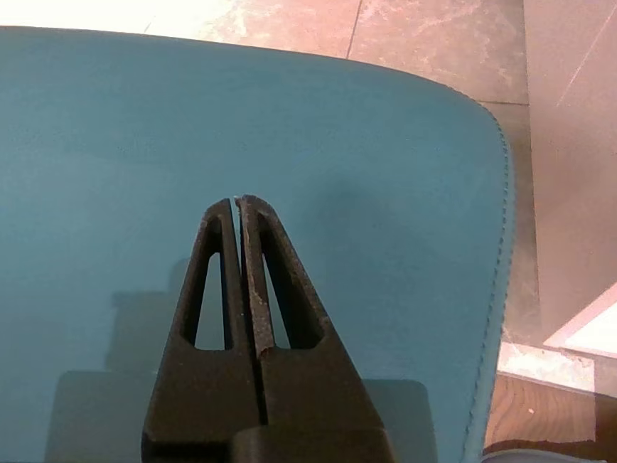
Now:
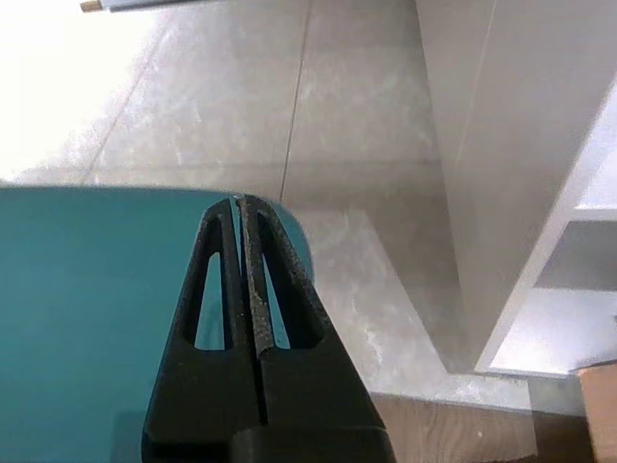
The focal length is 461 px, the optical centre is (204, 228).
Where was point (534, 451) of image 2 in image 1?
[591, 436]
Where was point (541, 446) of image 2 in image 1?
[600, 431]
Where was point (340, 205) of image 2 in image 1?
hidden
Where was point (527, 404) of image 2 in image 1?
[590, 385]
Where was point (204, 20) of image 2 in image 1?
out of view
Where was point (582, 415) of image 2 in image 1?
out of view
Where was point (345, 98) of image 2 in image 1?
[416, 20]
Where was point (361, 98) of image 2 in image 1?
[436, 22]
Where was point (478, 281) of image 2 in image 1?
[569, 245]
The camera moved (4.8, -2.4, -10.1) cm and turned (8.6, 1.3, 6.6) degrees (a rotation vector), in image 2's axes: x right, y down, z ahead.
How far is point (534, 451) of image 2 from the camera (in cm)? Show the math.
In image 1: (591, 436)
Lens distortion: small
With the camera's turn undone = (591, 436) rotated by (-8.6, -1.3, -6.6) degrees = (628, 471)
Shift in x = 628 - 534 = 94 px
Pixels from centre = 628 - 204 = 424 px
Depth = (focal length * move right - pixels from centre * move ahead) / shift = (461 * 4.8 - 424 * (-10.1)) / 94 = (2212.8 - (-4282.4)) / 94 = 6495.2 / 94 = 69.1 cm
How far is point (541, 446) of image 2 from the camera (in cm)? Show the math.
In image 1: (600, 431)
Lens distortion: small
With the camera's turn undone = (600, 431) rotated by (-8.6, -1.3, -6.6) degrees = (636, 464)
Shift in x = 636 - 541 = 95 px
Pixels from centre = 636 - 204 = 432 px
Depth = (focal length * move right - pixels from centre * move ahead) / shift = (461 * 4.8 - 432 * (-10.1)) / 95 = (2212.8 - (-4363.2)) / 95 = 6576 / 95 = 69.2 cm
